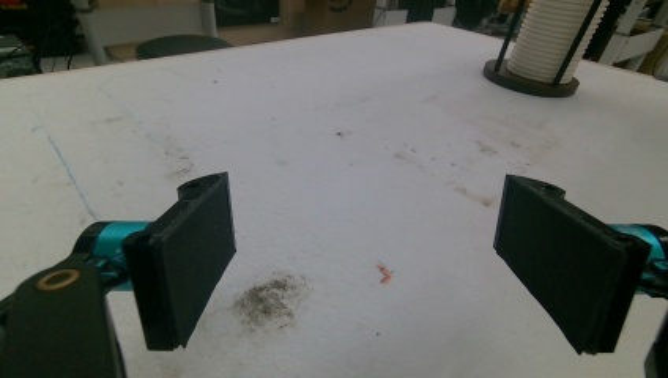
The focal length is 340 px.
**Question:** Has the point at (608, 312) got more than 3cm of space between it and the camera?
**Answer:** Yes

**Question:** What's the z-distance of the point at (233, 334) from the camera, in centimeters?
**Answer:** That's 13.1cm.

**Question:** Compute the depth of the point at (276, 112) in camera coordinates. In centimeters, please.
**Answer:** Around 29.3cm.

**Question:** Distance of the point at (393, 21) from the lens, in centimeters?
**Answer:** I'd estimate 208.4cm.

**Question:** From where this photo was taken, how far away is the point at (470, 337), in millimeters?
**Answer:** The camera is 139mm from the point at (470, 337).

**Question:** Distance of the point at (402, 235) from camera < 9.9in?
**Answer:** Yes

